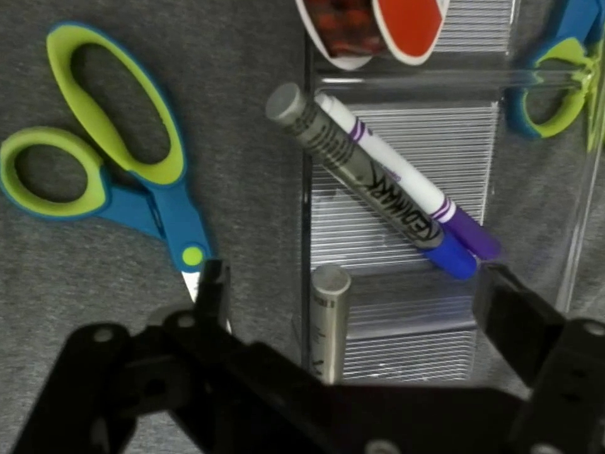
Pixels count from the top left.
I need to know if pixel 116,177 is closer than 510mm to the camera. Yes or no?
Yes
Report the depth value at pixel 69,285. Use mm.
About 224mm
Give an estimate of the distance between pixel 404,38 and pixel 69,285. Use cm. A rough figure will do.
About 19cm
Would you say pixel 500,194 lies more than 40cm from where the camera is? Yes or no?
No
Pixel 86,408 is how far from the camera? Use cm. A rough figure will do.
About 8cm
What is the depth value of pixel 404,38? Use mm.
About 161mm
